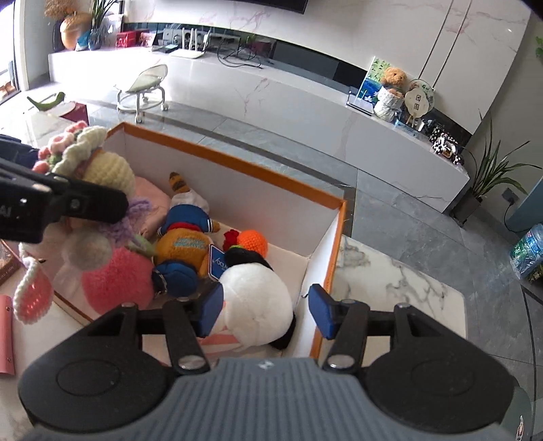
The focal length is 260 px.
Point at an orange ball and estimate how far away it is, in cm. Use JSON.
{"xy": [249, 239], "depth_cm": 29.1}
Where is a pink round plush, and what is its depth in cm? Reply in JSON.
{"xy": [123, 281], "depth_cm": 19.4}
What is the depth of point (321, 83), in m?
1.276
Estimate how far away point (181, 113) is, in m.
1.297
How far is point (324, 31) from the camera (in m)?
1.051
